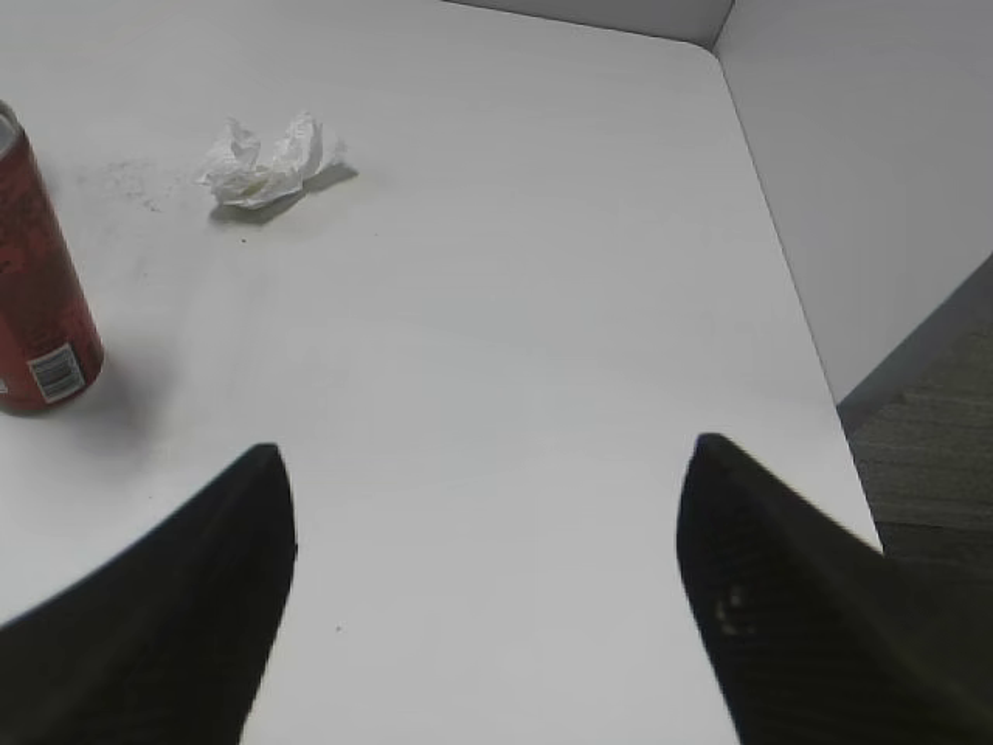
Operator: How far forward is the can at (x=39, y=286), measured from the fingertips along where the gripper points? Use a full sentence.
Robot: To be level with the can at (x=39, y=286), the gripper must still advance 196 millimeters.
Operator: How far should I advance the hand so its fingertips are level with the crumpled white tissue at (x=278, y=162)? Use a full sentence.
Robot: The forward distance from the fingertips along the tool axis to the crumpled white tissue at (x=278, y=162) is 366 millimeters.
Operator: am i left of the can at (x=39, y=286)
Reply YES or NO.
Robot: NO
